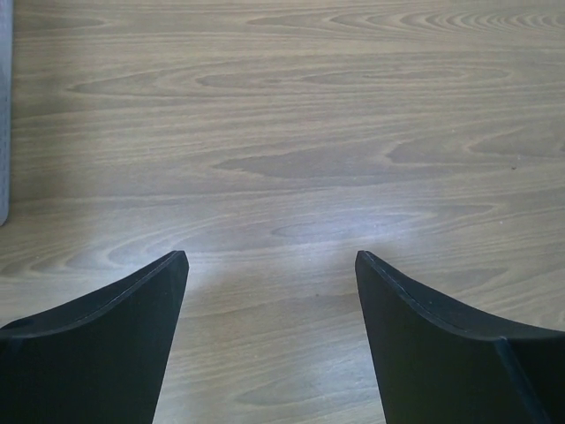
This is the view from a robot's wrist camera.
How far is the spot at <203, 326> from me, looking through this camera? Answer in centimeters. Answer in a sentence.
The range from the camera to the spot at <203, 326> is 31.8 cm.
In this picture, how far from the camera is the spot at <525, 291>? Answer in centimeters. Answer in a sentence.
The spot at <525, 291> is at a depth of 38.9 cm.
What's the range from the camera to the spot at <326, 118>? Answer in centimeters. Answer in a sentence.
Along the camera's viewing axis, the spot at <326, 118> is 37.9 cm out.
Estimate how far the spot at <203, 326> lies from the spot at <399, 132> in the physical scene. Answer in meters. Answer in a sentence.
The Euclidean distance from the spot at <399, 132> to the spot at <203, 326> measures 0.294 m.
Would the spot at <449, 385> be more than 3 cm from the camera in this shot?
Yes
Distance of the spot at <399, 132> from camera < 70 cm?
Yes
